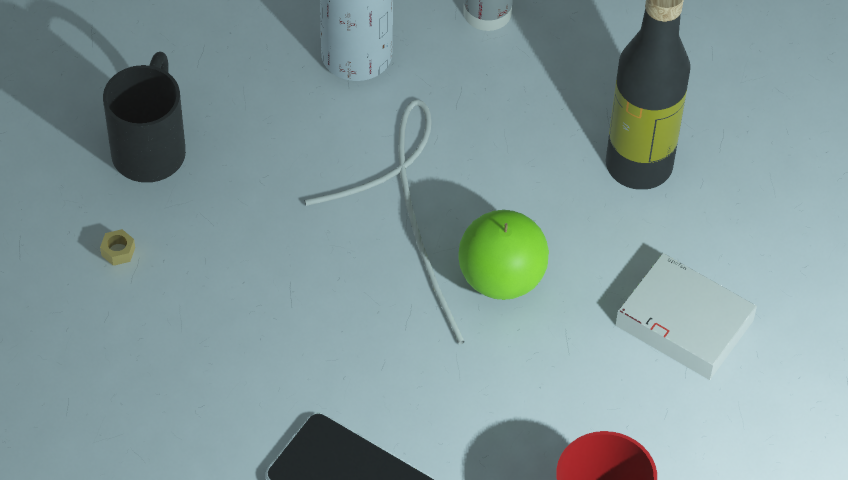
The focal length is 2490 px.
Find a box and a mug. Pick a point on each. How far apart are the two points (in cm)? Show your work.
Box: pixel (686, 316), depth: about 207.0 cm
Mug: pixel (145, 121), depth: about 219.7 cm
Gap across the image: about 49.4 cm
Depth gap = 219.7 - 207.0 = 12.7 cm
Distance = sqrt(gap across the image^2 + depth gap^2) = sqrt(49.4^2 + 12.7^2) = 51.0 cm
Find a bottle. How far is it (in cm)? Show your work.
Pixel: (649, 100)
Edge pixels: (615, 88), (685, 98)
Span in the image = sqrt((685 - 615)^2 + (98 - 88)^2) = 71 px
Actual span: about 5.9 cm
Depth = focal length * actual span / span in the image = 2490 * 5.9 / 71 = 206.9 cm
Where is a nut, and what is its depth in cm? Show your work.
Pixel: (114, 240)
Edge pixels: (101, 251), (134, 243)
Span in the image = sqrt((134 - 101)^2 + (251 - 243)^2) = 34 px
Actual span: about 2.9 cm
Depth = focal length * actual span / span in the image = 2490 * 2.9 / 34 = 212.4 cm
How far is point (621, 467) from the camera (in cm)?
196.8
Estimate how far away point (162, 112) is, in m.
2.182
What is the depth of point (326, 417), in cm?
202.9
